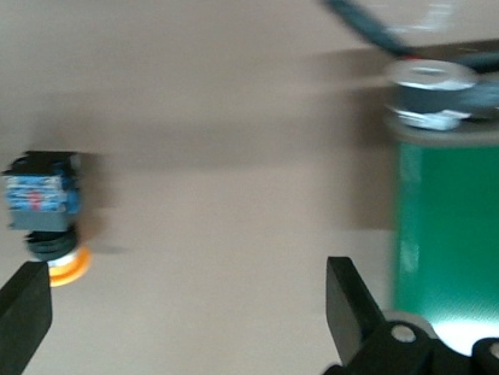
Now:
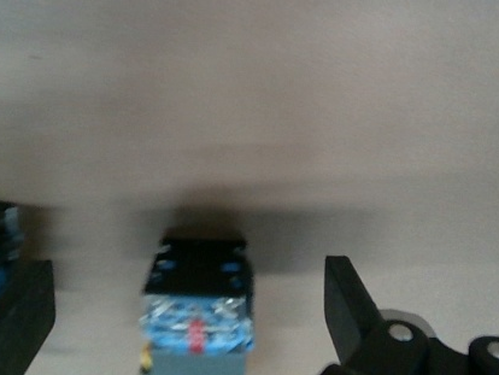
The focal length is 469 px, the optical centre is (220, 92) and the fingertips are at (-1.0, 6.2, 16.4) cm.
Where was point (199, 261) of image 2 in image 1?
[41, 160]
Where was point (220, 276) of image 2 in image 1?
[49, 167]
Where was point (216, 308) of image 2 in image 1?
[43, 183]
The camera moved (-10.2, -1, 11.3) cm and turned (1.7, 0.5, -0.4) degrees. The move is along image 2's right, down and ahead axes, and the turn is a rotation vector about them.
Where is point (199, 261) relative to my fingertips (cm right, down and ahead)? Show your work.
In image 1: (41, 160)
Lens distortion: small
With the camera's turn undone = (41, 160) rotated by (-1.7, -0.5, 0.4) degrees = (35, 173)
Disparity in x = 35 - 199 = -164 px
Pixels from centre = 35 - 220 = -185 px
Depth = (focal length × move right - pixels from centre × move ahead) / disparity = (469 × (-10.2) - (-185) × 11.3) / (-164) = (-4783.8 - (-2090.5)) / (-164) = -2693.3 / (-164) = 16.4 cm
Right of the camera = (x - centre x) × depth / focal length = (199 - 220) × 16.4 / 469 = -0.7 cm
Down from the camera = (y - centre y) × depth / focal length = (261 - 92) × 16.4 / 469 = 5.9 cm
Offset = (right, down, depth) - fingertips = (-0.7, 5.9, 16.4) - (-1.0, 6.2, 16.4) = (0.3, -0.3, 0.0) cm
Between the fingers? yes
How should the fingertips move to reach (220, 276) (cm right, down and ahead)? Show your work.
In image 1: (49, 167)
Lens distortion: small
With the camera's turn undone = (49, 167) rotated by (-1.7, -0.5, 0.4) degrees = (43, 180)
Disparity in x = 43 - 220 = -177 px
Pixels from centre = 43 - 220 = -177 px
Depth = (focal length × move right - pixels from centre × move ahead) / disparity = (469 × (-10.2) - (-177) × 11.3) / (-177) = (-4783.8 - (-2000.1)) / (-177) = -2783.7 / (-177) = 15.7 cm
Right of the camera = (x - centre x) × depth / focal length = (220 - 220) × 15.7 / 469 = 0.0 cm
Down from the camera = (y - centre y) × depth / focal length = (276 - 92) × 15.7 / 469 = 6.2 cm
Offset = (right, down, depth) - fingertips = (0.0, 6.2, 15.7) - (-1.0, 6.2, 16.4) = (1.0, 0.0, -0.7) cm
Between the fingers? yes
